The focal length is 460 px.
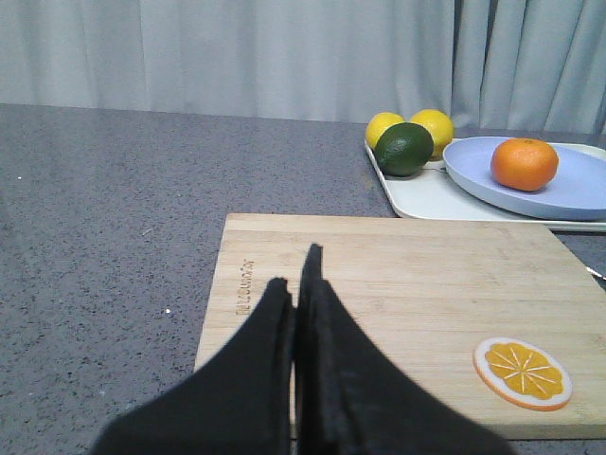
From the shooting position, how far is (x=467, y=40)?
761mm

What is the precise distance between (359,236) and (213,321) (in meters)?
0.17

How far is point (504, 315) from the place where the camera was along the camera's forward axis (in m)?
0.35

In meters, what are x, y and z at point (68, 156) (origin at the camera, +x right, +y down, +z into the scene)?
(-0.309, -0.065, 0.615)

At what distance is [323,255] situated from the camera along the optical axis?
0.41 m

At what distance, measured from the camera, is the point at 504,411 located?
10.87 inches

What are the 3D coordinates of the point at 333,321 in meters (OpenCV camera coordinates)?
(0.006, 0.024, 0.095)

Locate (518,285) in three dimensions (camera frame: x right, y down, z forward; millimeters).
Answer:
(179, 66, 390)

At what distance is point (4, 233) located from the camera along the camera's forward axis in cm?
44.2

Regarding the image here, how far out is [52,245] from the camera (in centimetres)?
43.1

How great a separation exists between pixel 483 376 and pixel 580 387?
0.205 ft

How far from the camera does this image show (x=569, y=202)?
22.88 inches

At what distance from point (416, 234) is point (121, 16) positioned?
58.3 cm

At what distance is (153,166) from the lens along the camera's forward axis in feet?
1.99

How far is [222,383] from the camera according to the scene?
0.230 feet

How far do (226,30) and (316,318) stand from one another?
2.404 feet

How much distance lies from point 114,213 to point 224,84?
378mm

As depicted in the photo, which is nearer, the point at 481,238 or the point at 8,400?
the point at 8,400

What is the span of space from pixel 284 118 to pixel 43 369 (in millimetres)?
601

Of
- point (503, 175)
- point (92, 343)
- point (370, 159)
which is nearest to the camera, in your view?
point (92, 343)

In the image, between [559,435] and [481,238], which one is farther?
[481,238]

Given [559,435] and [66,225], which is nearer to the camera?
[559,435]

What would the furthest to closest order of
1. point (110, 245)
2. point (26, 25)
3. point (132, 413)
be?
point (26, 25) → point (110, 245) → point (132, 413)
